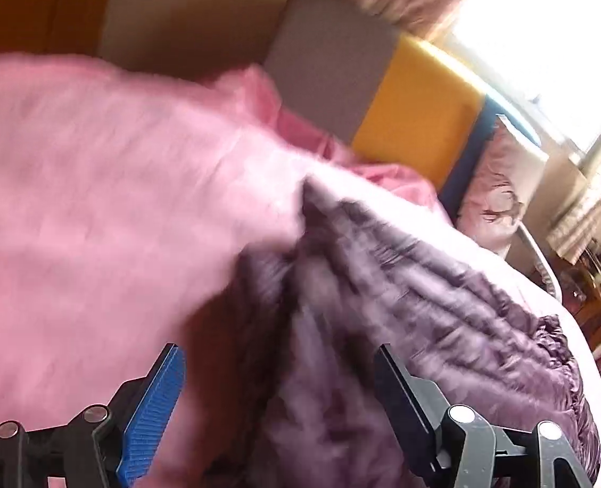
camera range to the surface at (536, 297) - 59.3cm
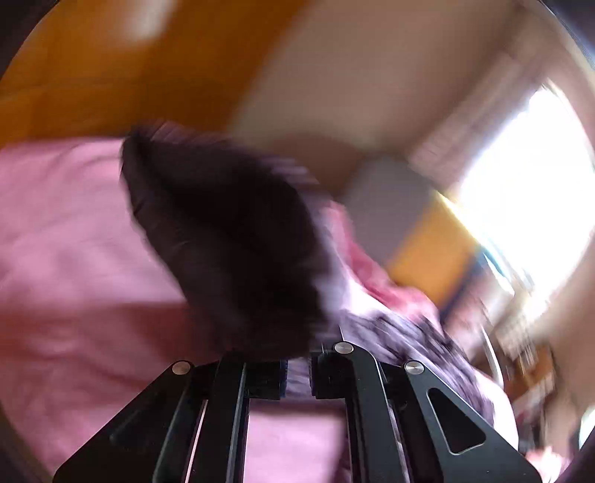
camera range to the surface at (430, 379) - 5.7cm
